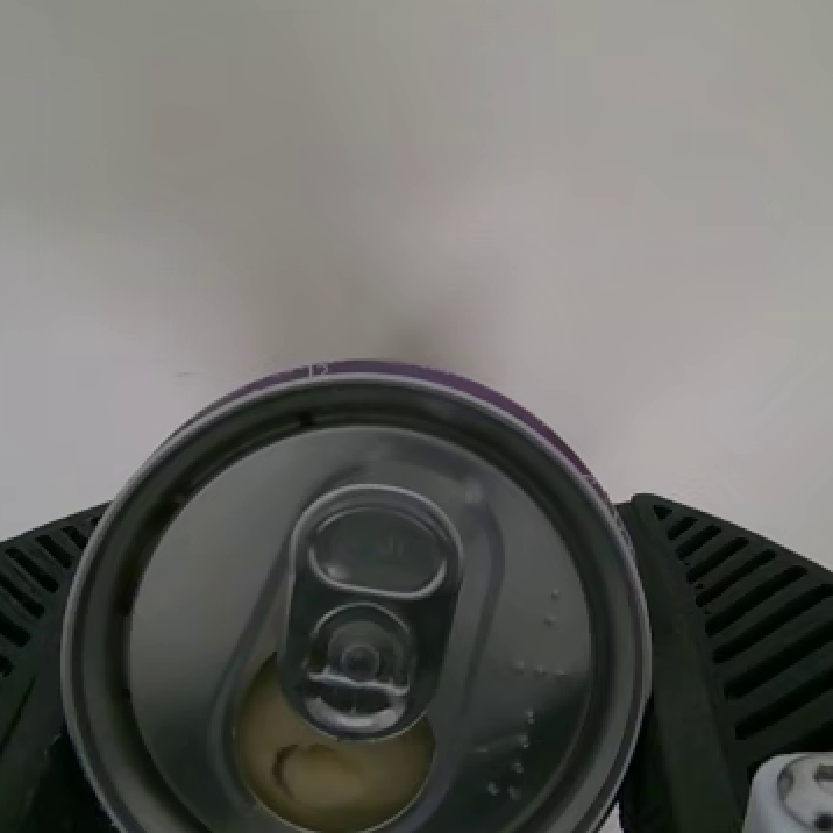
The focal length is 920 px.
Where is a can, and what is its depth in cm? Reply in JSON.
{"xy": [359, 634], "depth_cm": 8.0}
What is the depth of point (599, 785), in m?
0.083
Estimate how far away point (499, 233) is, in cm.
23.4
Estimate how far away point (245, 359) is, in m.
0.231
